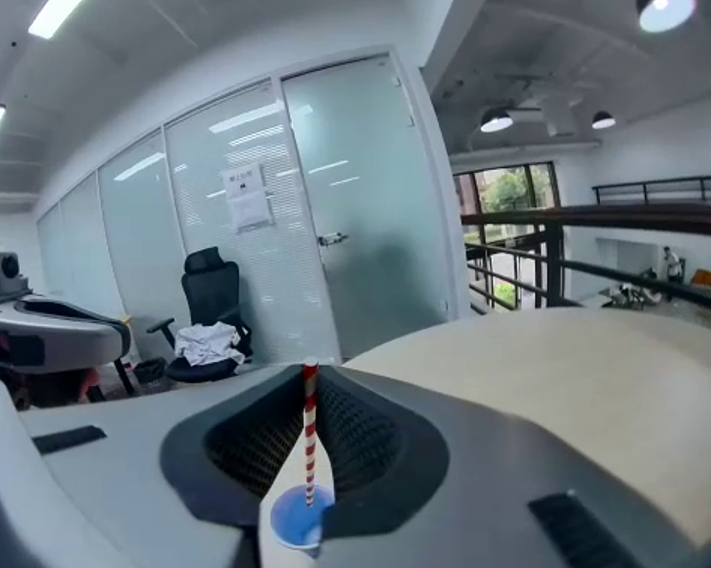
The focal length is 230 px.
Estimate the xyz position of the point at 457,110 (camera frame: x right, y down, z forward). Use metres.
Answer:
(1.985, -3.072, 3.386)

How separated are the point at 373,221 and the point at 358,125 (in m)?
0.72

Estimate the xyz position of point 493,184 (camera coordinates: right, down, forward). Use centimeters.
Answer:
(340.1, -229.9, 488.7)

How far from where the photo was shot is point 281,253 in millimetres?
1645

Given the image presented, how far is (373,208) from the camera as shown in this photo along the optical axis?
1600 mm

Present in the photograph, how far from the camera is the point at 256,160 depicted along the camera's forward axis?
4.768ft

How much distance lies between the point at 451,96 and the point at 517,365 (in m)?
4.69

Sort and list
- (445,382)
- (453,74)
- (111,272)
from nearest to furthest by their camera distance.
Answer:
(445,382)
(111,272)
(453,74)

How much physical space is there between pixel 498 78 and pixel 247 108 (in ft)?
14.61

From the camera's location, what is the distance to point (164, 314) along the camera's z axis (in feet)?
5.80

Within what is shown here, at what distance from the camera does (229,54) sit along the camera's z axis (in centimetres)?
117.1

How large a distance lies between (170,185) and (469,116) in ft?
15.72

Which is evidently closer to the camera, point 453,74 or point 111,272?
point 111,272

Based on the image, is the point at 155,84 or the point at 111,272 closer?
the point at 155,84

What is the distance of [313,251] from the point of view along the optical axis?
5.401 feet

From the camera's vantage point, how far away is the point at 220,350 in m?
1.30

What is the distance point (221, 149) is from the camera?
4.634 ft

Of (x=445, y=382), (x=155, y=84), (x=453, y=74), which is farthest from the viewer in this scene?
(x=453, y=74)

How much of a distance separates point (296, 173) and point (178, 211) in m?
1.11

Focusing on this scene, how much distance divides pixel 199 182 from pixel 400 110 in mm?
1691

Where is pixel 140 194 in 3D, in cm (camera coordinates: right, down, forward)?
(-199.3, -81.1, 145.9)

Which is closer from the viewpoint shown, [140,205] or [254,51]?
[254,51]

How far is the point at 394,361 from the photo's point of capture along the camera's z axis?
0.55m
